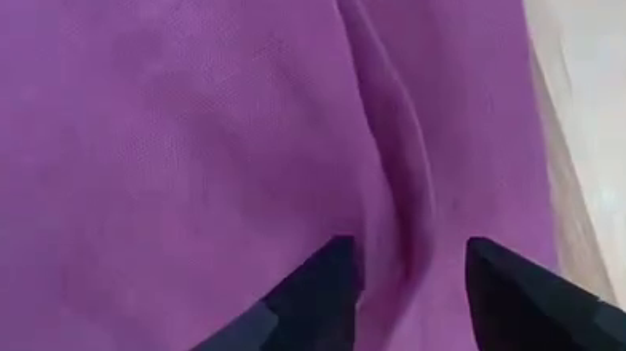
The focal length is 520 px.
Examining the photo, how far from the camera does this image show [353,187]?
0.116 meters

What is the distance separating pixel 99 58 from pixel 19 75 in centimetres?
1.5

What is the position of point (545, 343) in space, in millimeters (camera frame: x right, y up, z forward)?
(32, -23, 68)

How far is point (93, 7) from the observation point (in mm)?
103

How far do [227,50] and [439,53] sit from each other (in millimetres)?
45

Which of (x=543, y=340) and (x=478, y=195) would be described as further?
(x=478, y=195)

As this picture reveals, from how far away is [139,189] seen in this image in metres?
0.114

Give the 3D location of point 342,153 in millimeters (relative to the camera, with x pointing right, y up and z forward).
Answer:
(7, 5, 114)

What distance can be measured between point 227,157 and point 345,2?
1.62 inches

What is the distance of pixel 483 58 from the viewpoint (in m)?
0.112

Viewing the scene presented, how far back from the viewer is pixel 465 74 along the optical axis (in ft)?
0.369

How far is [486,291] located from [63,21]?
0.307 feet

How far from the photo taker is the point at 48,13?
0.102 m

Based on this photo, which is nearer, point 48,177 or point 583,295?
point 583,295

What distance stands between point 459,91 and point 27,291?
0.340 feet

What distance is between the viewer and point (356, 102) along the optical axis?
0.113 meters

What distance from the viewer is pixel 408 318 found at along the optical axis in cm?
12.6

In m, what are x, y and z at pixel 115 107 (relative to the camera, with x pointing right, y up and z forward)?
(-0.039, 0.014, 0.109)

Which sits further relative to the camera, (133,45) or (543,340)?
(133,45)

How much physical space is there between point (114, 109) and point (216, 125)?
0.066ft

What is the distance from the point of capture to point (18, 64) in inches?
4.13
